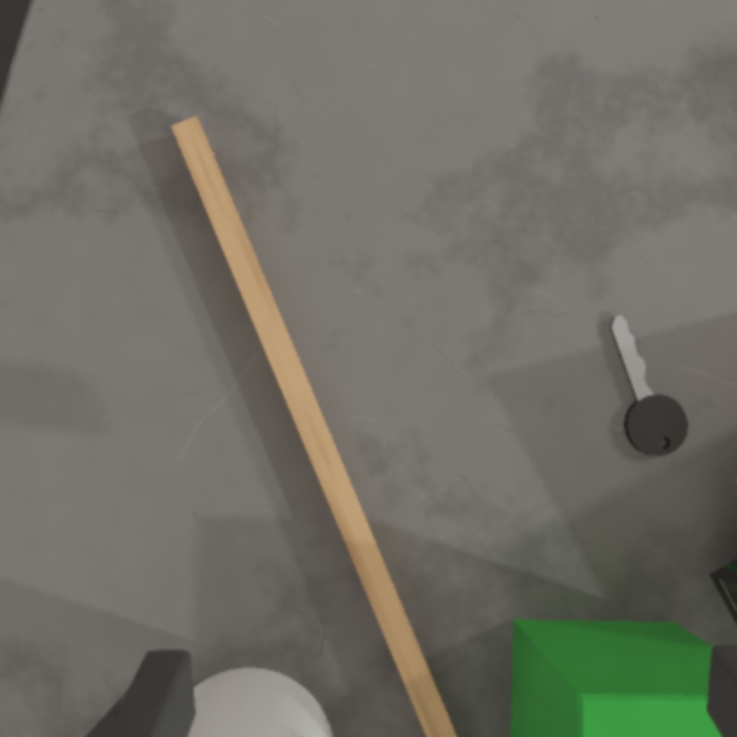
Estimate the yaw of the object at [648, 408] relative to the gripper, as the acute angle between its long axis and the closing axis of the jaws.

Roughly 81 degrees.

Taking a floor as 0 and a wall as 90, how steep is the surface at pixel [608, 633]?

Roughly 90 degrees.

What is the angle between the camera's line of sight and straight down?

Roughly 4 degrees.

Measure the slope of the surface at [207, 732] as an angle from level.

Roughly 89 degrees.

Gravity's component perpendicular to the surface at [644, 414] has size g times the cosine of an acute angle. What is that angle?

Roughly 1 degree.

